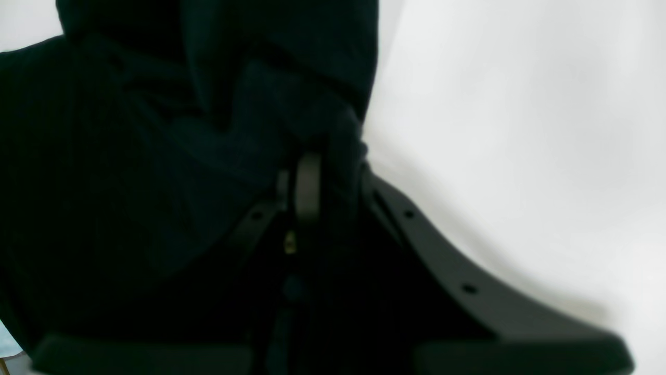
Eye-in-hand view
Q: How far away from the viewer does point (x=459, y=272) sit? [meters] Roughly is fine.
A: Around 0.06 meters.
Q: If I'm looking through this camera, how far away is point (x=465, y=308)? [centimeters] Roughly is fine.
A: Around 5 centimeters.
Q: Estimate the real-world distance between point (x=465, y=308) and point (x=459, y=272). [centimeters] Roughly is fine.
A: Around 1 centimeter.
